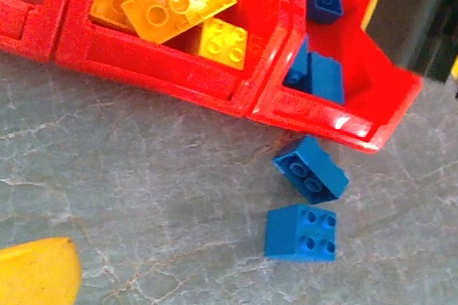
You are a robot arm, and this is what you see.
Input: Would the left-right distance between the blue plastic brick at 300,230 and the small yellow plastic brick at 223,40 start shrinking if the blue plastic brick at 300,230 rolled toward the left of the picture?
Output: yes
Input: If this photo were rotated 90 degrees clockwise, would the small yellow plastic brick at 223,40 be above or below the blue plastic brick at 300,230?
Output: above
